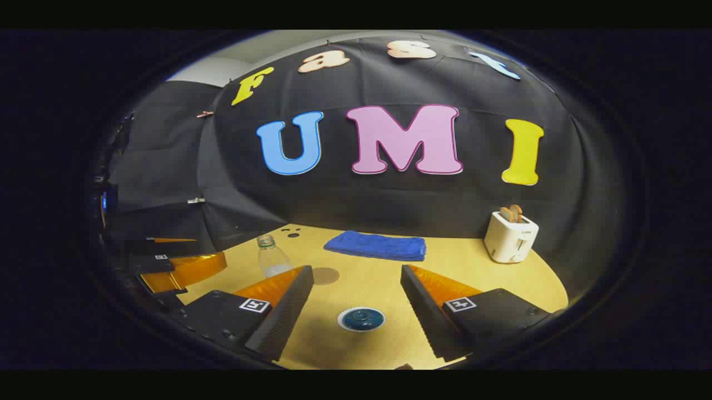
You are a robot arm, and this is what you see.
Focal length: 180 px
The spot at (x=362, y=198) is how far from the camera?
692 mm

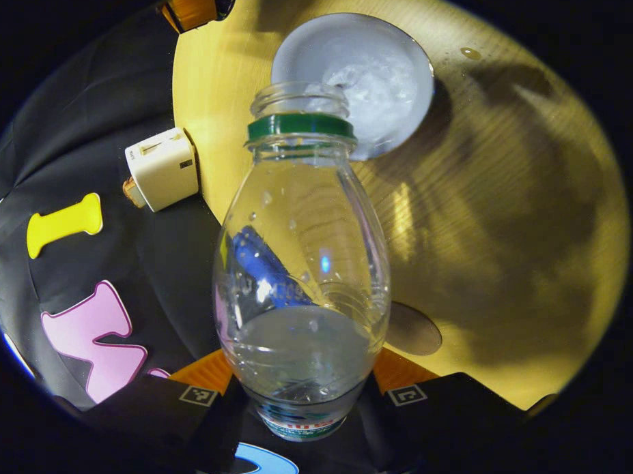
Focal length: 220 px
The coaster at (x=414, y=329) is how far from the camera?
199 mm

